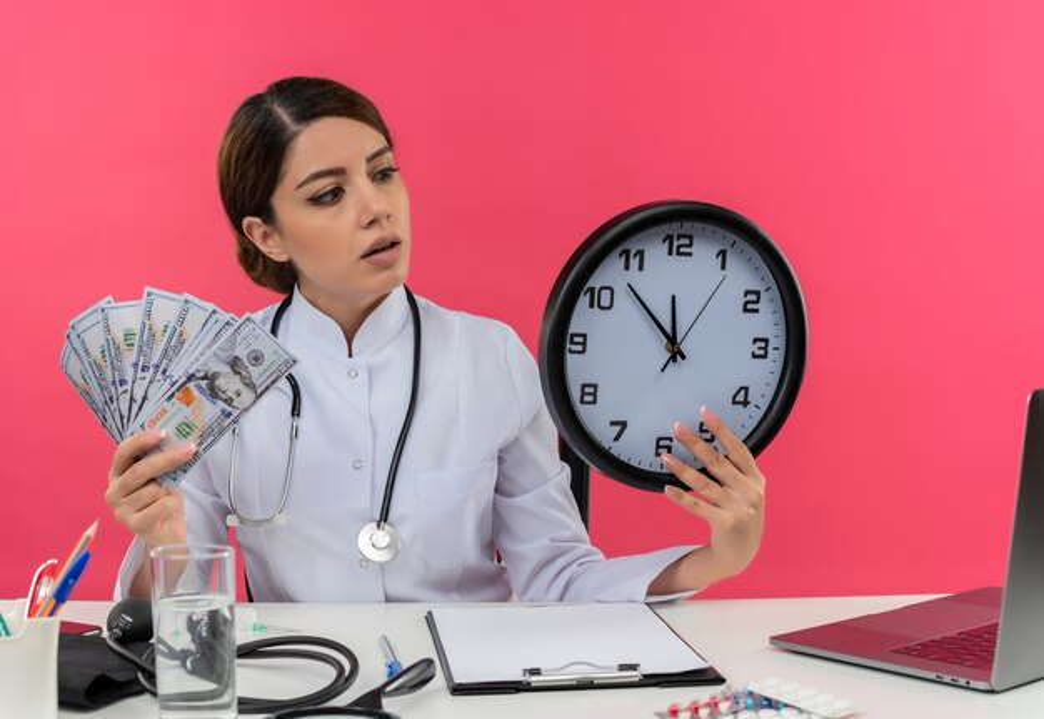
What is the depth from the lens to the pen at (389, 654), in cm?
144.5
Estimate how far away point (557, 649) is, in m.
1.46
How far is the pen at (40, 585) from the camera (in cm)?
129.8
